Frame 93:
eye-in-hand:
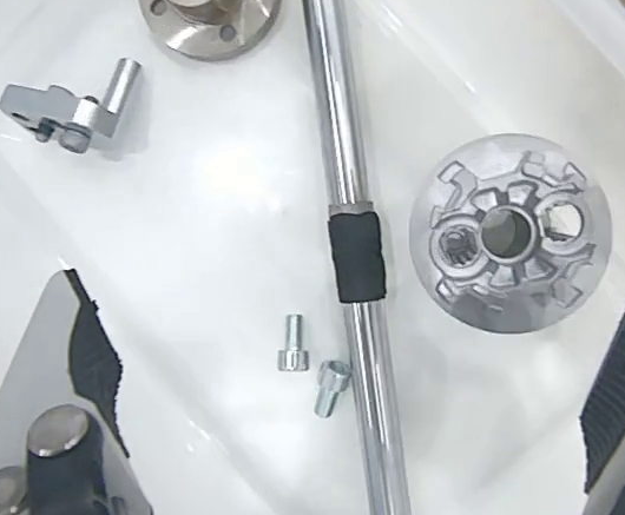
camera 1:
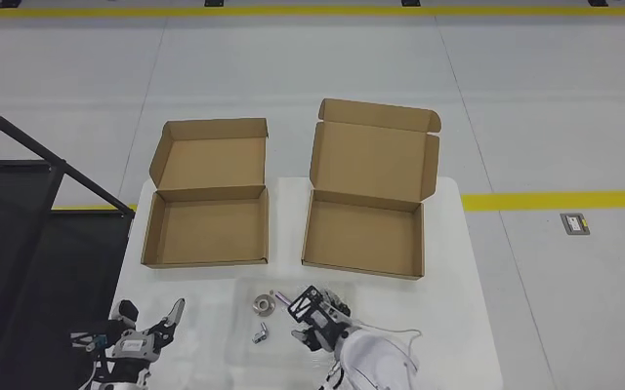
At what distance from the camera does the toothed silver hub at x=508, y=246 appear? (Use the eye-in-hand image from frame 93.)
16.0 centimeters
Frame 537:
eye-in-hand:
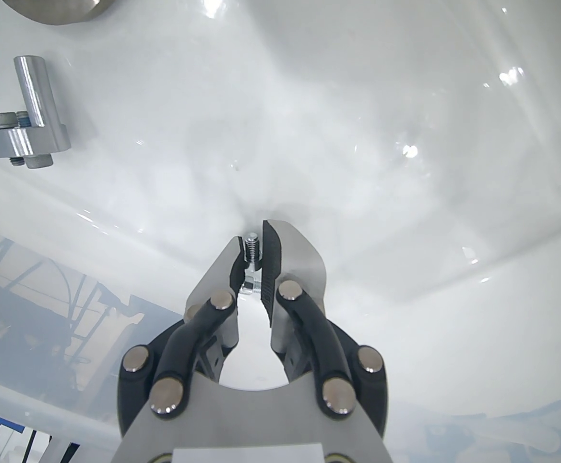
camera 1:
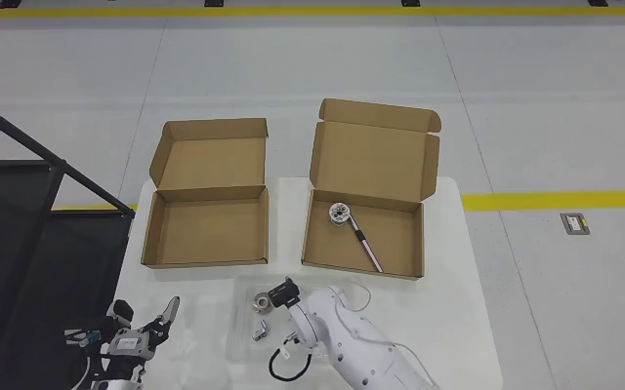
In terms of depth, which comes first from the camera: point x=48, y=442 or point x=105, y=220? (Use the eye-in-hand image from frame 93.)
Point x=48, y=442
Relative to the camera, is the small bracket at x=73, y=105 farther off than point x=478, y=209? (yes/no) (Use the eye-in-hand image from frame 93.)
Yes
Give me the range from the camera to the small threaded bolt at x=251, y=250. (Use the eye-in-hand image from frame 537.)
12.7 centimeters
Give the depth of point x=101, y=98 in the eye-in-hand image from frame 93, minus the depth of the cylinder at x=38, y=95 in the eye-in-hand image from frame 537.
15.9 centimeters
